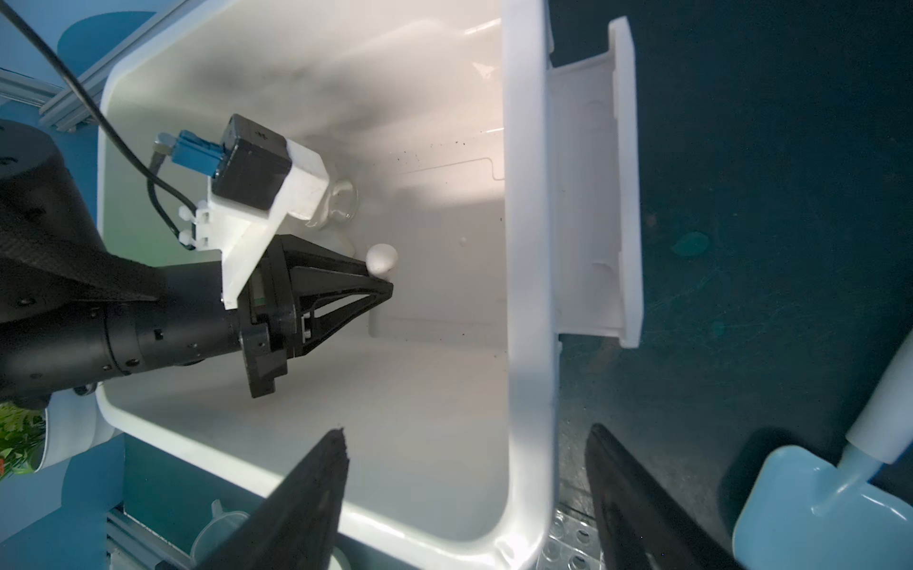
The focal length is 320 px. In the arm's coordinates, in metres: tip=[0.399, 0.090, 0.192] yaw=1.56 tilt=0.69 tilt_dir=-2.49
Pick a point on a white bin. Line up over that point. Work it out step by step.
White bin: pixel (420, 90)
Going straight down, the gripper lands at: (557, 342)
Error right in the picture ~ -0.080 m
Error up in the picture ~ 0.174 m
Picture right, in the arm's axes = (cos(yaw), sin(yaw)) = (cos(1.56), sin(1.56)) = (0.011, 1.000)
Picture up, in the arm's axes = (-sin(yaw), cos(yaw)) = (-1.000, 0.011)
Move = error right * picture right + error up * picture up = -0.080 * (0.011, 1.000) + 0.174 * (-1.000, 0.011) = (-0.175, -0.078) m
Target = tip + move = (0.399, 0.090) + (-0.175, -0.078) = (0.224, 0.012) m
Distance to move = sqrt((-0.175)**2 + (-0.078)**2) = 0.192 m
Already lined up (within 0.02 m)? 0.192 >= 0.02, so no
